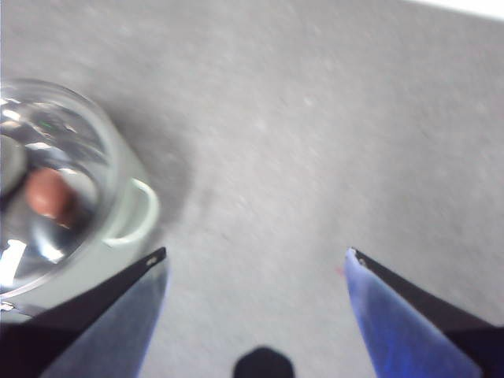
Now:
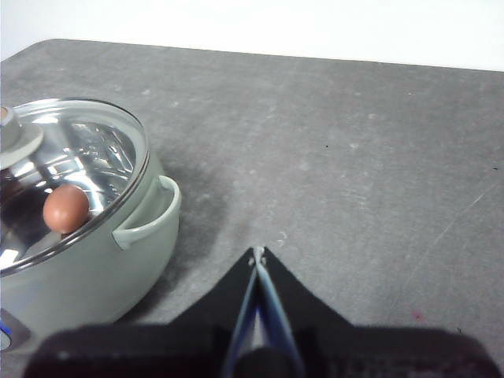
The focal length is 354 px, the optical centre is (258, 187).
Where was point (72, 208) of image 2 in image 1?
[55, 196]
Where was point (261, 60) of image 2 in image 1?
out of view
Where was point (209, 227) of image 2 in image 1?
[176, 191]
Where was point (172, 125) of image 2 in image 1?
[125, 63]
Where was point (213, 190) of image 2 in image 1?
[177, 149]
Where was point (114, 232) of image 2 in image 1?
[107, 241]
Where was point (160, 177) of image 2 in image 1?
[133, 181]
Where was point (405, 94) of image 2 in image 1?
[363, 34]
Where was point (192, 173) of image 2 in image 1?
[155, 129]
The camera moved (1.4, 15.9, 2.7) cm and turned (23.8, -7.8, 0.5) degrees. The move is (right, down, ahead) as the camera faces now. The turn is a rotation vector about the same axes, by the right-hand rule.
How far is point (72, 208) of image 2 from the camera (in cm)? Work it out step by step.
In image 1: (55, 196)
Lens distortion: small
Without the rotation = (55, 196) rotated by (-23.8, 7.8, -0.5) degrees = (99, 350)
Shift in y = 350 - 208 = 142 px
Pixels from centre = 350 - 187 = 163 px
Depth = (focal length * move down - pixels from centre * move ahead) / shift = (354 * 15.9 - 163 * 2.7) / 142 = (5628.6 - 440.1) / 142 = 5188.5 / 142 = 36.5 cm
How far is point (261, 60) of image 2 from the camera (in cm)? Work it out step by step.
In image 1: out of view, so can't triangulate
Depth by eye ≈ 74.5 cm
